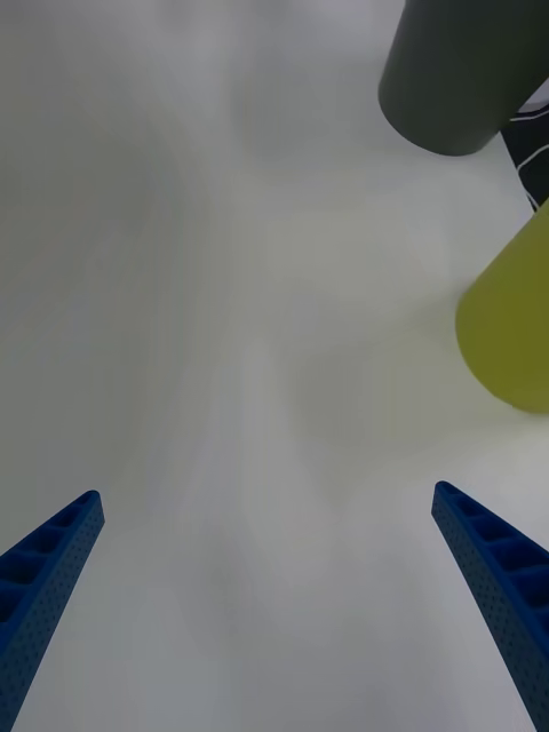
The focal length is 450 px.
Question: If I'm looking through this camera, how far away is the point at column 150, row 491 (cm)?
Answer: About 34.2 cm

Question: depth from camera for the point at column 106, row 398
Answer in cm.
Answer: About 36.1 cm

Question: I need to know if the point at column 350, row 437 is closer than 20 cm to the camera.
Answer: No

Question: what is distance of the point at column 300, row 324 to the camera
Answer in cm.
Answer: About 41.7 cm

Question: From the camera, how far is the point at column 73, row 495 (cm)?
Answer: About 33.3 cm

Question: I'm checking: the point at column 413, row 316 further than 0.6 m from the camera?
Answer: No

